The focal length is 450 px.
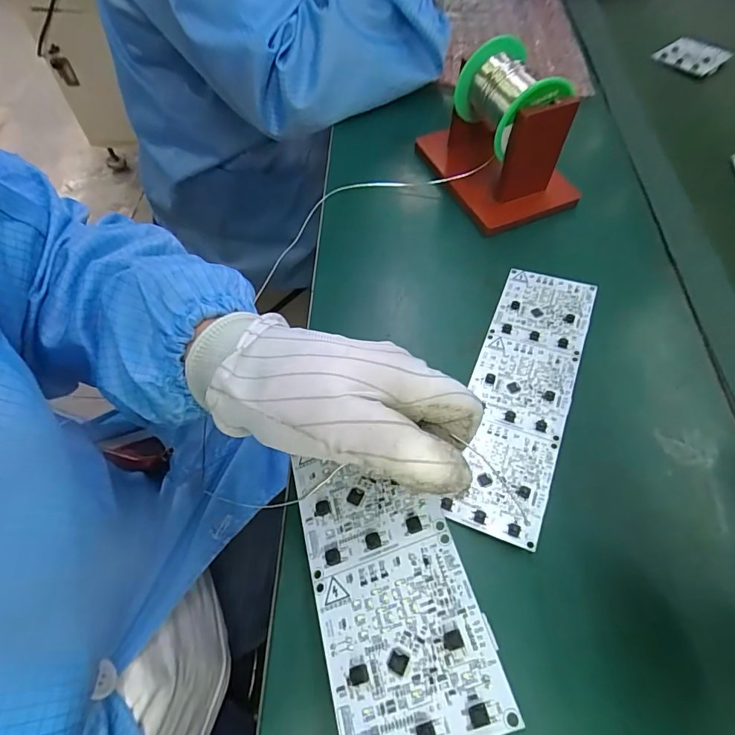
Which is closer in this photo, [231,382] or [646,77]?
[231,382]

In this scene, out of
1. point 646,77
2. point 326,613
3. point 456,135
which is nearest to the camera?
point 326,613

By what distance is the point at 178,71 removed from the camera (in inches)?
23.87

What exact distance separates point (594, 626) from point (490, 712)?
12.6 centimetres

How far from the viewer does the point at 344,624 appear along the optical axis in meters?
0.191

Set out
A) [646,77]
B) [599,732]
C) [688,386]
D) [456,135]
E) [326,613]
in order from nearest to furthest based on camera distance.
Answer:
[326,613] < [599,732] < [688,386] < [456,135] < [646,77]

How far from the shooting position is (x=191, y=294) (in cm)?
22.9

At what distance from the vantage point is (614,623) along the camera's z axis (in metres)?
0.253

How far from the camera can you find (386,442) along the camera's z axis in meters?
0.173

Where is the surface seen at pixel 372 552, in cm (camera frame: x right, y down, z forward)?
(0.2, 8.3, 20.4)

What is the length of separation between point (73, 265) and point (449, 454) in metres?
0.243

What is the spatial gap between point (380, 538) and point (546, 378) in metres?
0.176

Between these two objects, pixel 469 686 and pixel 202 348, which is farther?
pixel 202 348

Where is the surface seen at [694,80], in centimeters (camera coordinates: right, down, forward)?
(39.9, -35.0, 55.1)

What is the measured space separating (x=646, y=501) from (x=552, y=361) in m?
0.106

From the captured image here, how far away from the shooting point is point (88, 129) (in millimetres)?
1508

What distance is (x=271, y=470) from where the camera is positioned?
16.93 inches

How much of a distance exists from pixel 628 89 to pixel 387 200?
433 mm

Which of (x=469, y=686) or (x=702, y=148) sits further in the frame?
(x=702, y=148)

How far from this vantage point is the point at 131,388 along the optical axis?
0.818ft

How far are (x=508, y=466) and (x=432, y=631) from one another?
129 millimetres

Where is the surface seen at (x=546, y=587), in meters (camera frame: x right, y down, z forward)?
(0.103, 0.127, 0.260)

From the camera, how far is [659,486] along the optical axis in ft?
0.942
